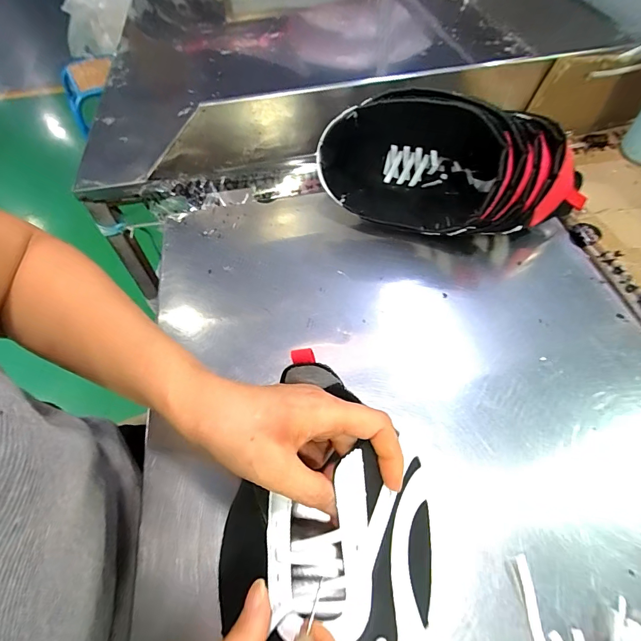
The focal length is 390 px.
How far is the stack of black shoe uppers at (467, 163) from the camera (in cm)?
43.3
